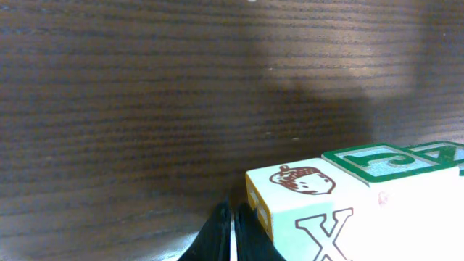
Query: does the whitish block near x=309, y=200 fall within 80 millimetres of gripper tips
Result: Yes.
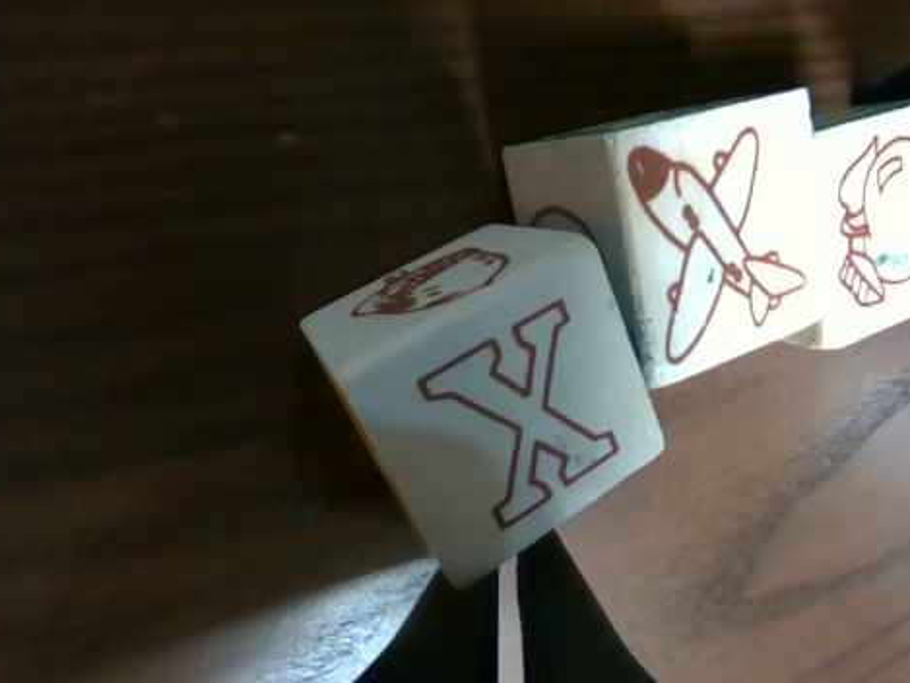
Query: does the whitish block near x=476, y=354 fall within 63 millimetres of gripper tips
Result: Yes.
